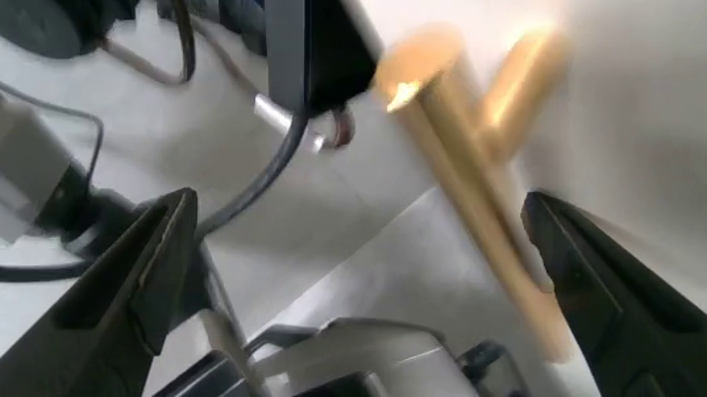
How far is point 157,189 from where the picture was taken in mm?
668

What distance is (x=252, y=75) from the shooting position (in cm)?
60.9

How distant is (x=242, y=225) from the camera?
79.1cm

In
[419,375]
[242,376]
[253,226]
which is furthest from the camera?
[253,226]

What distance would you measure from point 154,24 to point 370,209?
51.9cm

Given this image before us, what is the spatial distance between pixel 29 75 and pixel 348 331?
0.529 m

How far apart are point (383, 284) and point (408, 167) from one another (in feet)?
0.796

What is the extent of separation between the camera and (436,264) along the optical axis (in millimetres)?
843

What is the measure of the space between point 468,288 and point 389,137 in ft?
1.015

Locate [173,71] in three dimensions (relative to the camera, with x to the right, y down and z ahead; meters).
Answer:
(-0.239, -0.168, 0.566)

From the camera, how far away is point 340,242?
3.006ft

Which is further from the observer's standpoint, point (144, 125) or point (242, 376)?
point (144, 125)

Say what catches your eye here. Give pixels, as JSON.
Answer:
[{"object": "gold bar handle", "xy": [473, 174]}]

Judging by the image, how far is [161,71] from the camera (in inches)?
22.00

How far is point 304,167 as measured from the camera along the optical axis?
755 mm

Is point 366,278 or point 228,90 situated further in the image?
point 366,278

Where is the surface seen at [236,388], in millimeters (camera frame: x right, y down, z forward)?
(-107, 173, 383)

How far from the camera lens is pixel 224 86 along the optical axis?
23.68 inches
